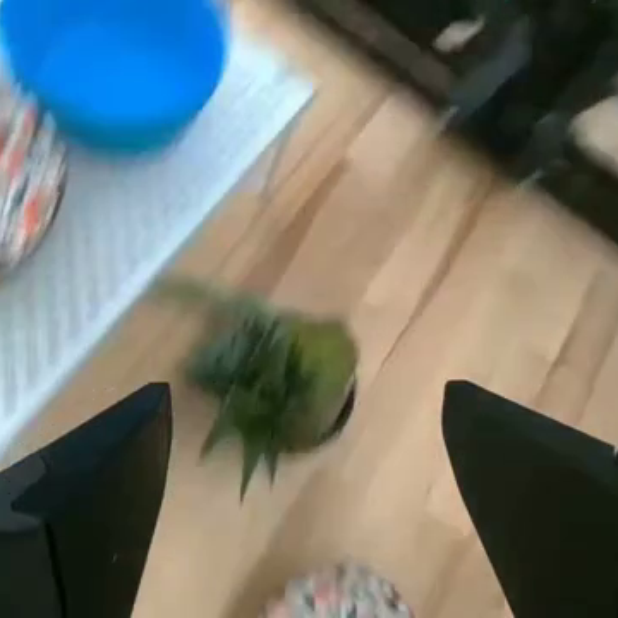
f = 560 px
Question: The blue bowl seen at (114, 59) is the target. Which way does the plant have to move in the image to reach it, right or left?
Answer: left

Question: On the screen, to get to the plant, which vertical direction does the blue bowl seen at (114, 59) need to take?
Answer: down

